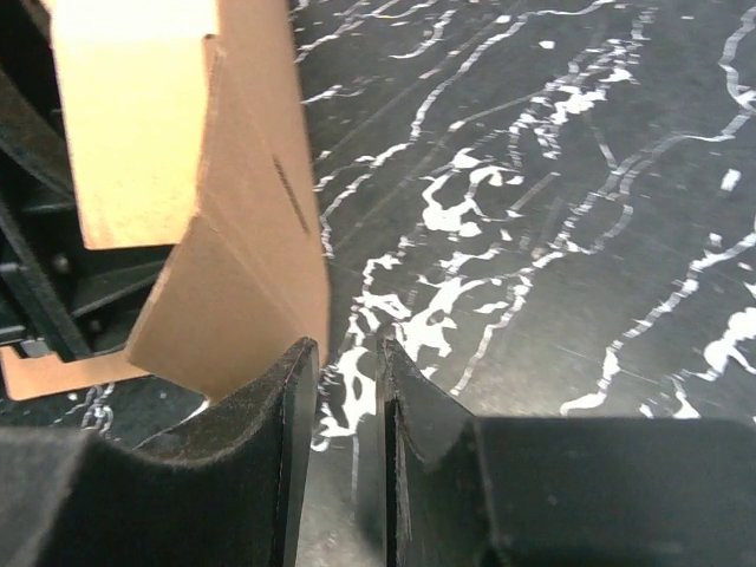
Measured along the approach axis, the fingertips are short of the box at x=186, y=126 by 0.3 inches.
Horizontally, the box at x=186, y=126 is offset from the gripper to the left.
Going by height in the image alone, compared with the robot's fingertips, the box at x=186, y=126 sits higher.
